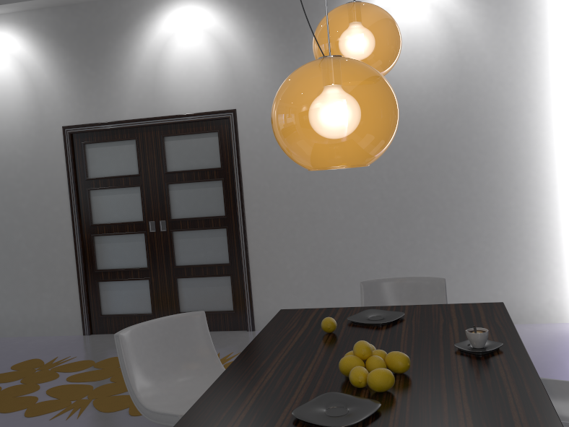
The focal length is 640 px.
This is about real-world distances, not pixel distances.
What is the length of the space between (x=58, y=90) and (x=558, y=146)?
4.60 meters

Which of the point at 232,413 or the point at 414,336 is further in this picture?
the point at 414,336

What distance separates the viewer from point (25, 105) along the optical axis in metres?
6.30

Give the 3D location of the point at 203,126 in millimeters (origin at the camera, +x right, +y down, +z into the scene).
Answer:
(-754, -812, 5941)

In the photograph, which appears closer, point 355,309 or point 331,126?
point 331,126

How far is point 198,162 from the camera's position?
6005mm

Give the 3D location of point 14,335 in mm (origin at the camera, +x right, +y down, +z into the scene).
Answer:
(-2734, 1232, 6579)

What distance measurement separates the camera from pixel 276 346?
2720mm

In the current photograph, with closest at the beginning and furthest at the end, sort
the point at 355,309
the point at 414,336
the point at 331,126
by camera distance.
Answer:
the point at 331,126, the point at 414,336, the point at 355,309

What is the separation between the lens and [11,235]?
647 centimetres

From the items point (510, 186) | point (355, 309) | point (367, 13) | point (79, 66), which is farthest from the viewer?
point (79, 66)

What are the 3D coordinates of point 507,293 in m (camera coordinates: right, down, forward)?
(1.91, 0.69, 5.47)

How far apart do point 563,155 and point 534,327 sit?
145 cm

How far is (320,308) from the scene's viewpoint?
332 centimetres

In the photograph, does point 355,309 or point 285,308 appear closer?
point 355,309

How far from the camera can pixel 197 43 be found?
5852mm

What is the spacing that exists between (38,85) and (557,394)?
5.39 meters

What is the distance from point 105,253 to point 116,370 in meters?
1.48

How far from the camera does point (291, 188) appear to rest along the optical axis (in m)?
5.80

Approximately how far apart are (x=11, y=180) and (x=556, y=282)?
5.19m

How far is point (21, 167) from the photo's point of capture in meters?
6.37

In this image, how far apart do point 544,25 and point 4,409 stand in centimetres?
504

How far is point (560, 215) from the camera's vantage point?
531 cm
